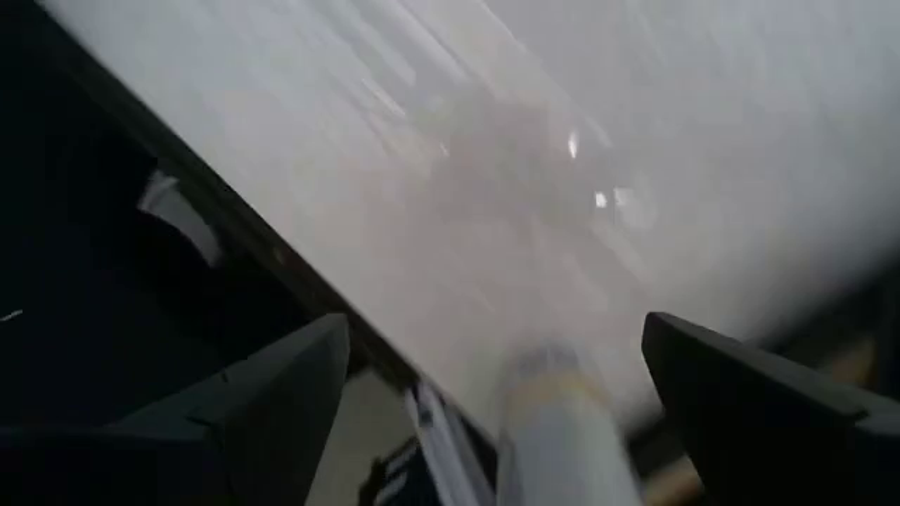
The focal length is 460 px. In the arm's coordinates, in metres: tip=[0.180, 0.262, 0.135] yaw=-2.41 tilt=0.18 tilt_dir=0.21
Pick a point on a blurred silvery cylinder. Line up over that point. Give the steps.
Blurred silvery cylinder: pixel (554, 420)
Going straight down, the gripper lands at: (520, 219)
Gap right in the image ≈ 0.020 m
Gap up in the image ≈ -0.081 m
Image right, in the arm's axes = (cos(yaw), sin(yaw)) = (cos(-2.41), sin(-2.41)) = (-0.744, -0.668)
Image up, in the arm's axes = (-sin(yaw), cos(yaw)) = (0.668, -0.744)
Move = gap right × image right + gap up × image up = 0.020 × (-0.744, -0.668) + (-0.081) × (0.668, -0.744) = (-0.069, 0.047) m
New position = tip + move = (0.180, 0.262) + (-0.069, 0.047) = (0.111, 0.309) m
Distance to move = √((-0.069)² + 0.047²) = 0.083 m
Lined up before moving (within 0.02 m)? 0.083 ≥ 0.02, so no
